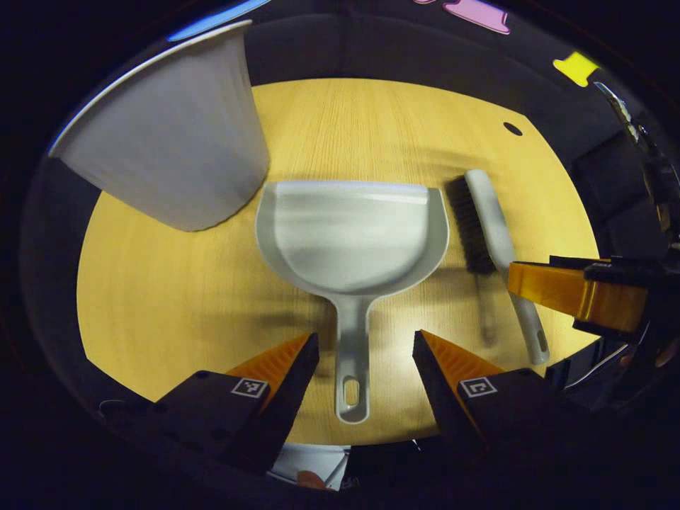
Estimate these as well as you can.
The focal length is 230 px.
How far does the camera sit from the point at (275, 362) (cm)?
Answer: 10.5 cm.
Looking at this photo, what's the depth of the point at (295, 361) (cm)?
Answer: 10.8 cm.
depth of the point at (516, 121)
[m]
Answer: 0.338 m.
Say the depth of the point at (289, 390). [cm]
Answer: 9.0 cm.
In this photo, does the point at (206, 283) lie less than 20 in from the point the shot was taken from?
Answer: Yes.
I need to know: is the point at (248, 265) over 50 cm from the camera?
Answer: No.
